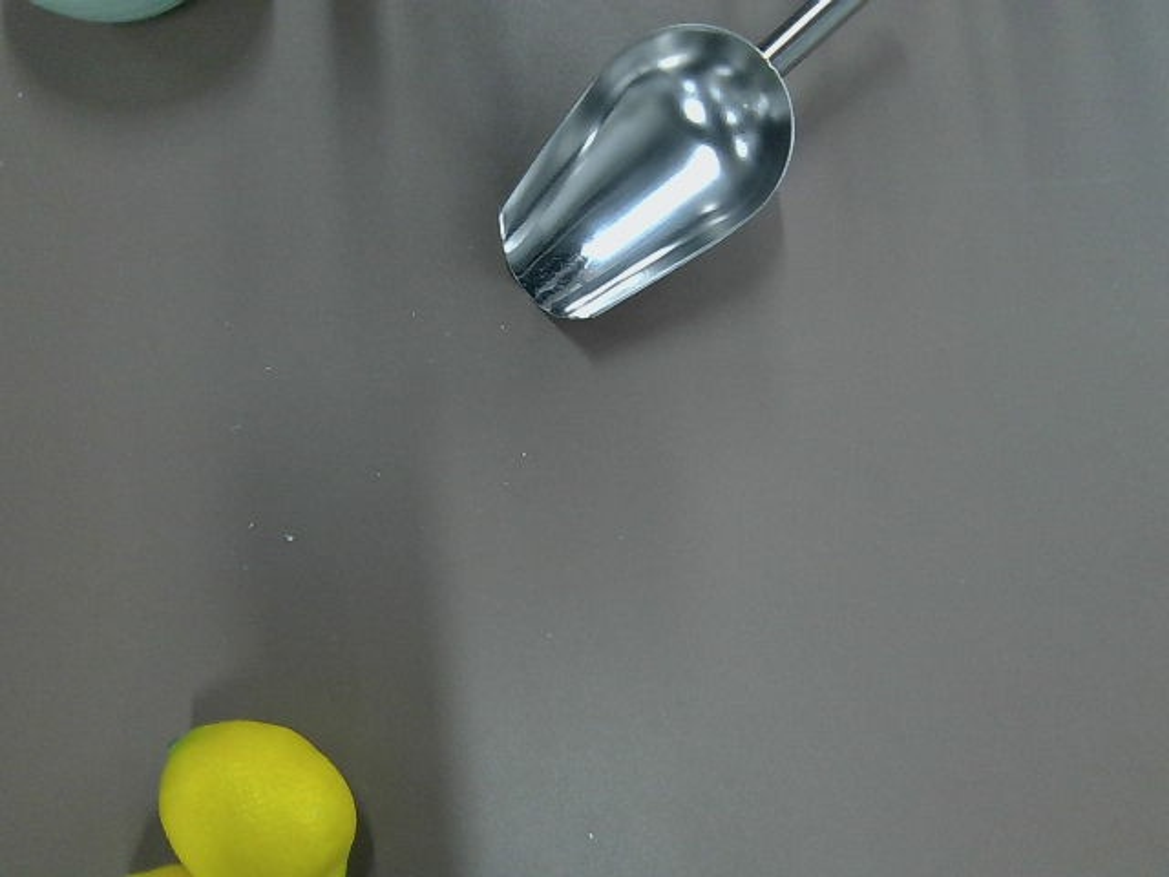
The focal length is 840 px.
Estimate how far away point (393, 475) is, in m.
0.401
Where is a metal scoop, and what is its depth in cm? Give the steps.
Position in the image: (649, 165)
Edges: (621, 53), (751, 216)
Apparent size = √((751 - 621)² + (216 - 53)²) = 208 px
Real size ≈ 9.6 cm
Distance from the camera = focal length · real size / apparent size = 840 · 9.6 / 208 = 38.8 cm
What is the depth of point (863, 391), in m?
0.404
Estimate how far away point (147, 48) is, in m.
0.419
